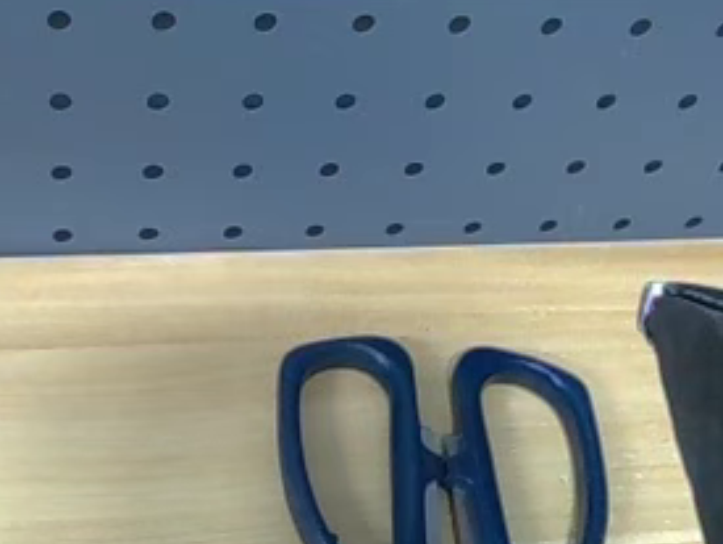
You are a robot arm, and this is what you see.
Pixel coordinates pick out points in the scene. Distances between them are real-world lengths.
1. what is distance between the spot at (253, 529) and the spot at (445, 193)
roughly 122 mm
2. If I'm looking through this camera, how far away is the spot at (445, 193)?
roughly 324 mm
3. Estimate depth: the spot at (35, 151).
roughly 277 mm
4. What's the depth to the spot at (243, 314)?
roughly 304 mm
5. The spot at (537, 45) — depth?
roughly 289 mm
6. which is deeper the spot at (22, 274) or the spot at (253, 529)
the spot at (22, 274)
